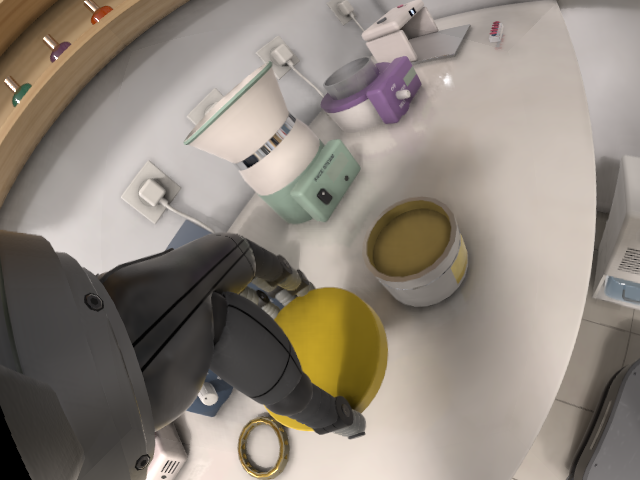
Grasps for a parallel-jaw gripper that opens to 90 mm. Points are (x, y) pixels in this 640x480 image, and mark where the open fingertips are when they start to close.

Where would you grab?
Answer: [[379, 287], [464, 233]]

